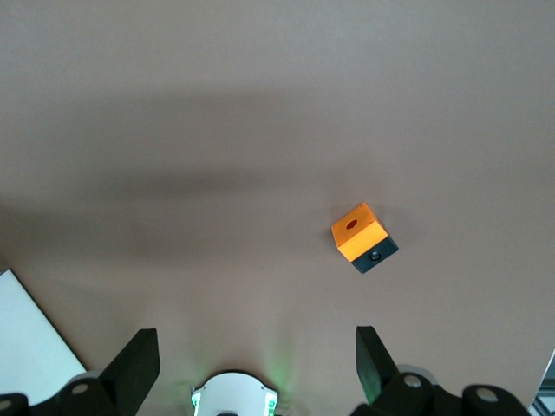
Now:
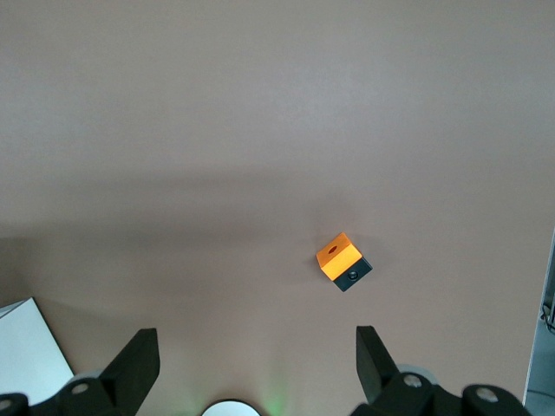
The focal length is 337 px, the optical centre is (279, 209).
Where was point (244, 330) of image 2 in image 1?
[247, 305]
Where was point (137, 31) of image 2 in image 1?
out of view
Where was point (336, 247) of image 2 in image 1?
[355, 221]
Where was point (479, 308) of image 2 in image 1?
[512, 287]
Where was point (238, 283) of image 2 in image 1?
[240, 257]
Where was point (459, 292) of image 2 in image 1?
[492, 270]
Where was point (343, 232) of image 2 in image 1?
[365, 202]
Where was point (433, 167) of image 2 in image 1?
[483, 125]
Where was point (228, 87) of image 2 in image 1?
[224, 14]
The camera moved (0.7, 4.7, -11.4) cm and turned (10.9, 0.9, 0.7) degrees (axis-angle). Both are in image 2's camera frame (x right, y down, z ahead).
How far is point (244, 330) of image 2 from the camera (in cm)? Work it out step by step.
Match in image 1: (247, 305)
Lens distortion: small
With the camera's turn undone = (247, 305) rotated by (-10.9, -0.9, -0.7) degrees = (241, 380)
Disparity in y = 380 - 330 = 50 px
Pixels from centre = 380 - 209 = 171 px
Depth = (focal length * move down - pixels from centre * move ahead) / disparity = (337 * 4.7 - 171 * (-11.4)) / 50 = (1583.9 - (-1949.4)) / 50 = 3533.3 / 50 = 70.7 cm
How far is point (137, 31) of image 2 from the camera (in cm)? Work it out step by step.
Match in image 1: out of view, so can't triangulate
Depth ~ 57.6 cm
